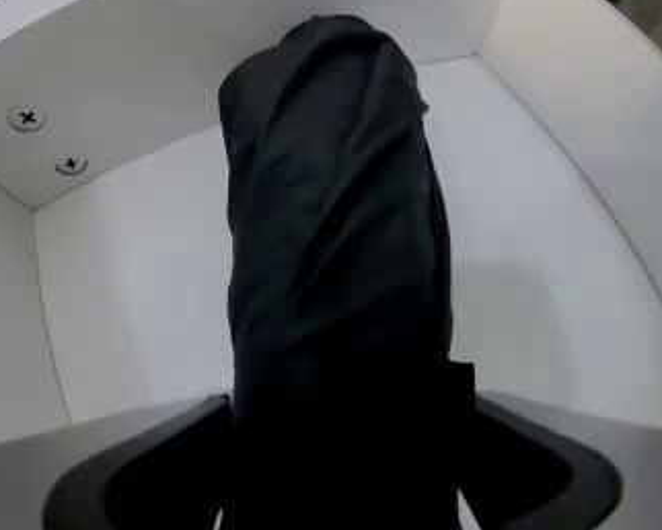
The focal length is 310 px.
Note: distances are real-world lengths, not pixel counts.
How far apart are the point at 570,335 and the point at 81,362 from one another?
0.785 feet

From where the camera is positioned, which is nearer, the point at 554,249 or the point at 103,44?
the point at 103,44

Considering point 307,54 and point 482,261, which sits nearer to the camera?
point 307,54

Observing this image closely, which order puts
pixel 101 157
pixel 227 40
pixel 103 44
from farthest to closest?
pixel 101 157, pixel 227 40, pixel 103 44

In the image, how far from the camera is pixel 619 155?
0.399 feet

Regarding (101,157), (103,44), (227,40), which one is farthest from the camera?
(101,157)

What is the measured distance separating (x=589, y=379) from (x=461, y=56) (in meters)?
0.217

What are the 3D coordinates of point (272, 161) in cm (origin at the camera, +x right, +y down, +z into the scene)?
(-2.1, -3.7, 10.5)

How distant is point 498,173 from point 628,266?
98 mm

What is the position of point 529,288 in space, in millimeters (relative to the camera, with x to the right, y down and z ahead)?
(97, 13, 136)

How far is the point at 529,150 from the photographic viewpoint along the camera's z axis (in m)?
0.158

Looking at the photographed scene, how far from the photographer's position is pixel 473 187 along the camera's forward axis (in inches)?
5.93

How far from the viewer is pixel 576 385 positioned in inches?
4.86

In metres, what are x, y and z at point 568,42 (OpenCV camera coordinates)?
(0.126, -0.119, 0.116)

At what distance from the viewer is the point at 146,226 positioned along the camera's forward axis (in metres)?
0.144

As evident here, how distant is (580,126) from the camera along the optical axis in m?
0.136

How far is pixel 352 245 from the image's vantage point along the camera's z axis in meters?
0.099

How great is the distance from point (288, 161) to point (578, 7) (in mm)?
168

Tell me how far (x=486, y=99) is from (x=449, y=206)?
88mm

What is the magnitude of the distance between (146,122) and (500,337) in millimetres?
204

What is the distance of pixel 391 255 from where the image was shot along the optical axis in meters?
0.100

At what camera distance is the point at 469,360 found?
128 millimetres
